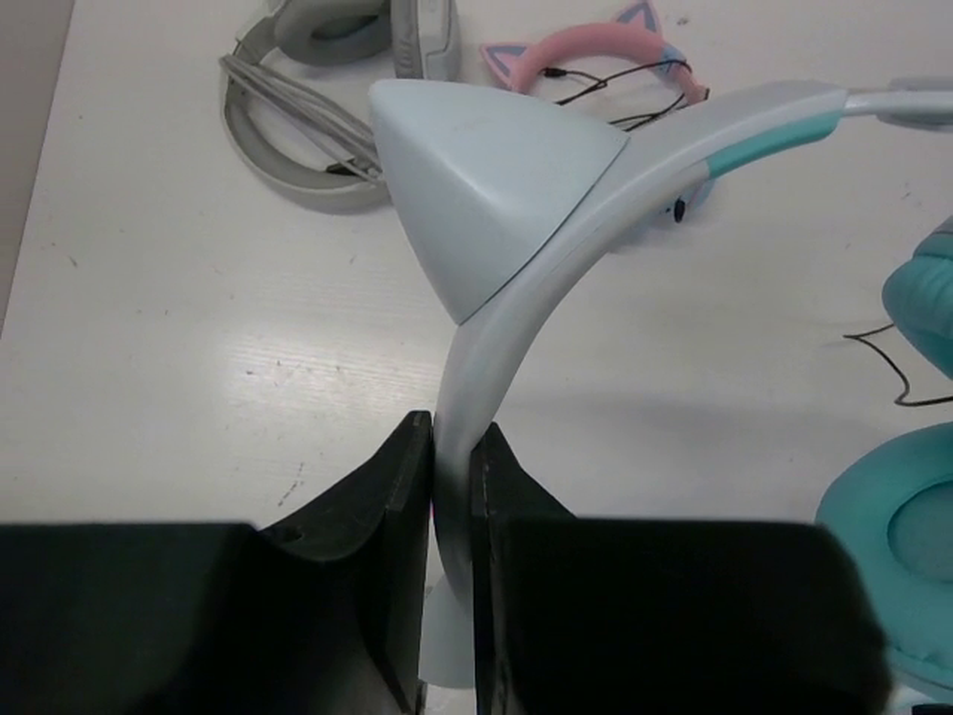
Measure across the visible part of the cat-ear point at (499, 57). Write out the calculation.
Physical size ≈ 3.5 cm
Endpoints: (481, 47), (515, 65)
Apparent size = sqrt((515 - 481)^2 + (65 - 47)^2) = 38 px
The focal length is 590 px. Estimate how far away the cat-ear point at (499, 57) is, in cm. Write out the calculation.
Distance = focal length * physical size / apparent size = 590 * 3.5 / 38 = 54.3 cm
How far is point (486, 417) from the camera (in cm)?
12.7
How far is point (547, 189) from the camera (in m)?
0.114
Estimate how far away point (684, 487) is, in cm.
50.6
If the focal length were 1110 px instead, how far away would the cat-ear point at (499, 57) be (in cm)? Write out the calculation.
Distance = focal length * physical size / apparent size = 1110 * 3.5 / 38 = 102.2 cm
